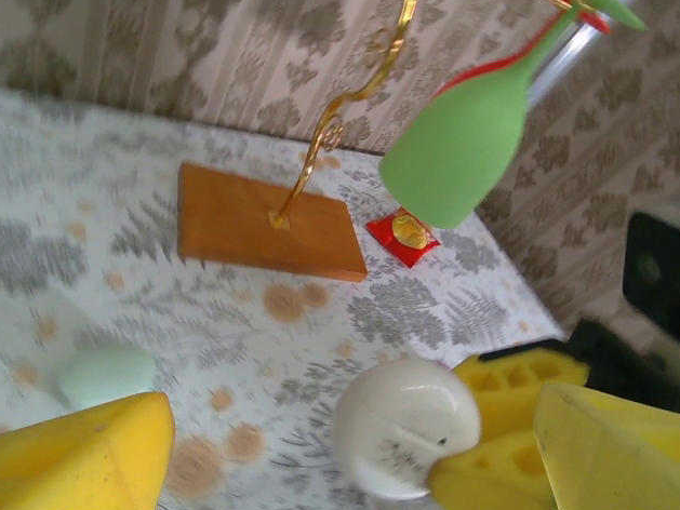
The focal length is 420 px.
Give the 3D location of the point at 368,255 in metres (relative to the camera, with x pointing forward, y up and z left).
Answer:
(0.549, -0.001, -0.037)

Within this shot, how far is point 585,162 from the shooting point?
69.7cm

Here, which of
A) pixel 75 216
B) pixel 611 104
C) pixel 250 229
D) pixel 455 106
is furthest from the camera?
pixel 611 104

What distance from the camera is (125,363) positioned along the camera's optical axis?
290mm

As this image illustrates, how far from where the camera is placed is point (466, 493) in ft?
0.419

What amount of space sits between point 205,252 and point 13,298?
5.93 inches

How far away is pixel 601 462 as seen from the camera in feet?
0.239

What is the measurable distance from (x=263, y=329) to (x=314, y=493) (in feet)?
0.477

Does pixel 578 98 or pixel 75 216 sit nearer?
pixel 75 216

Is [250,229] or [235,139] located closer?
[250,229]

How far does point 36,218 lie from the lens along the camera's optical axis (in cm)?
35.1

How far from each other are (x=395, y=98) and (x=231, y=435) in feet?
1.800

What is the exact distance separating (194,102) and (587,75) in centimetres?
62.7

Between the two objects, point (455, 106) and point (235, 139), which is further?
point (235, 139)

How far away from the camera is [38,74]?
0.433m

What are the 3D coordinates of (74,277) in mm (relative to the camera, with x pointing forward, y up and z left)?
(336, -18, 212)

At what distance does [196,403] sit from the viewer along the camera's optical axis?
32.4cm

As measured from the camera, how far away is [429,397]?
12.8 cm

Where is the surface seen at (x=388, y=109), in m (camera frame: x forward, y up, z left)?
(0.682, 0.236, -0.079)

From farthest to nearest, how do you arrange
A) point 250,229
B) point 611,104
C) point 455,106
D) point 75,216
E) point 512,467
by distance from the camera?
point 611,104
point 250,229
point 75,216
point 455,106
point 512,467

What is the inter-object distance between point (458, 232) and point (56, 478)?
703 mm

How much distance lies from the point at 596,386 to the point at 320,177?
49.6 centimetres

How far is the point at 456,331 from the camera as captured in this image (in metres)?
0.543
